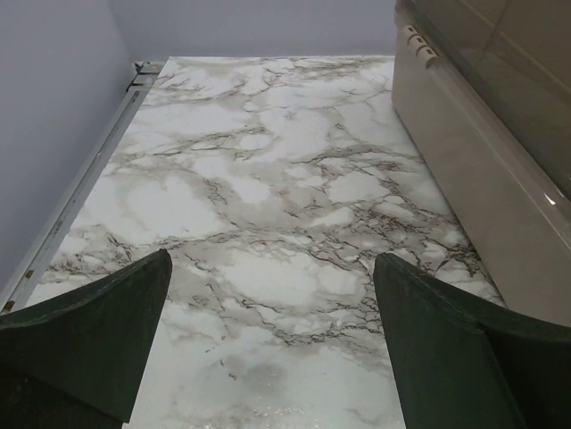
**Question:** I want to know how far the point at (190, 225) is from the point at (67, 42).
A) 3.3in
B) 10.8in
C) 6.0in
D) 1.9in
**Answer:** B

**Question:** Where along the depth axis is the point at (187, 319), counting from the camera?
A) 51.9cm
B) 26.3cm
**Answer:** B

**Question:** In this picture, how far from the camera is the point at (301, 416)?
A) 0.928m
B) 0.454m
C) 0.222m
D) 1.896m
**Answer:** C

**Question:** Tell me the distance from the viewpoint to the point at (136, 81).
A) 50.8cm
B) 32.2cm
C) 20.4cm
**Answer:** A

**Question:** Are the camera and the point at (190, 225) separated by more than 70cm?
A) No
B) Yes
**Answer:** A

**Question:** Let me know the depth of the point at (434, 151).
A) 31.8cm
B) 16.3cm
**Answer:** A

